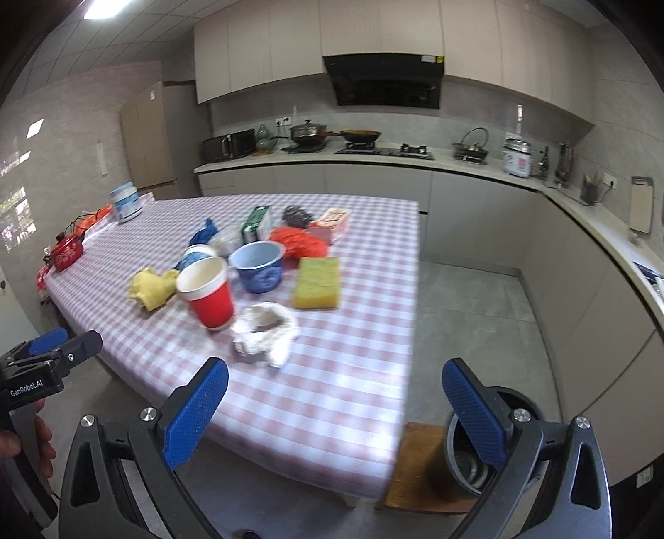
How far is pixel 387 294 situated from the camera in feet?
1.189

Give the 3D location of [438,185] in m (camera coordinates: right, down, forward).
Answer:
(0.718, -0.695, 1.553)

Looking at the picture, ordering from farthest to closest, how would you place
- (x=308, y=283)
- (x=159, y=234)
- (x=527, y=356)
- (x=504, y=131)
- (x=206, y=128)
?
(x=206, y=128) > (x=504, y=131) > (x=527, y=356) > (x=159, y=234) > (x=308, y=283)

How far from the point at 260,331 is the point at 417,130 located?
2188mm

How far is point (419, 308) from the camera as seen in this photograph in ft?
5.142

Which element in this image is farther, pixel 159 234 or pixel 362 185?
pixel 362 185

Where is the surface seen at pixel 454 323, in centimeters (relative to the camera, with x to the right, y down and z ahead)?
(74.3, 23.3, 144.3)

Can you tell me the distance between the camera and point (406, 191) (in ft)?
5.449

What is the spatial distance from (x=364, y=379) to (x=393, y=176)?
1.654 m

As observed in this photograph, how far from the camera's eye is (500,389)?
1.331 ft

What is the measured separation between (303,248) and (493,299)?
5.490 ft

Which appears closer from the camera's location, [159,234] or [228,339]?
[228,339]

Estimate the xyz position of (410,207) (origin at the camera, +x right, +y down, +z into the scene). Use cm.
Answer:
(20.2, -21.1, 63.6)

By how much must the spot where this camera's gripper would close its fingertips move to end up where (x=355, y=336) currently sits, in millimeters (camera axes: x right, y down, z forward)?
(24, 25, 174)

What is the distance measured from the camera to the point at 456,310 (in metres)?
1.527

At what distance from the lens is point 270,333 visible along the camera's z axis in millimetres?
299

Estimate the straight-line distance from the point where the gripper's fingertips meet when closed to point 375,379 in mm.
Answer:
146

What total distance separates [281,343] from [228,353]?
0.235 ft

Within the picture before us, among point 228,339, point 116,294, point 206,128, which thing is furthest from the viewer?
point 206,128

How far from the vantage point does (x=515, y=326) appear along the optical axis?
1.357 metres

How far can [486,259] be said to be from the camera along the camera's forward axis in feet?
5.824

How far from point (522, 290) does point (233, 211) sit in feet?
6.687

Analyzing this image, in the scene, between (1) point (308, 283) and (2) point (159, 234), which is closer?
(1) point (308, 283)

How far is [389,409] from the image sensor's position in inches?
8.84

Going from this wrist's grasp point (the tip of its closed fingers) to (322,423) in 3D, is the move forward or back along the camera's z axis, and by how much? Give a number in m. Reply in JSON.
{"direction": "forward", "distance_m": 0.087}

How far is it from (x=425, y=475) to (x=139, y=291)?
740mm

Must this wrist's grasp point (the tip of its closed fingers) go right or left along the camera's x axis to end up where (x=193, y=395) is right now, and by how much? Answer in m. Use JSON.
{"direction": "left", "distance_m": 0.055}
